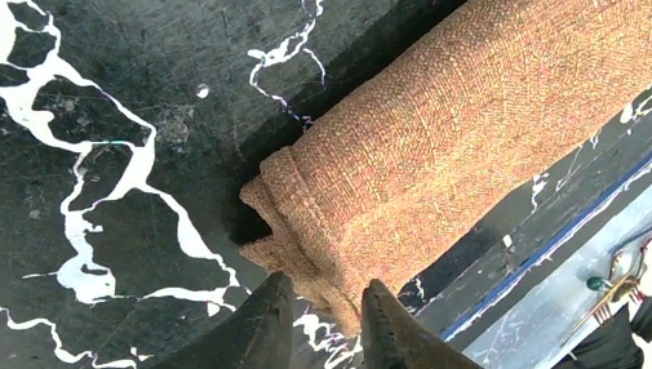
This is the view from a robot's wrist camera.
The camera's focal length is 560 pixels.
- sensor-to-point at (571, 367) distance: 39.0 inches.
- direct distance the point at (522, 109)–the point at (160, 35): 3.8 inches.
- front-most of the point at (367, 133), the point at (160, 35): The point at (160, 35).
- camera-to-point at (262, 294) distance: 4.9 inches.
- camera-to-point at (106, 47) distance: 4.2 inches.
- dist the point at (279, 279) to the point at (571, 367): 40.0 inches.
- depth at the point at (522, 109): 6.1 inches.
- camera depth of the point at (279, 279): 5.5 inches.
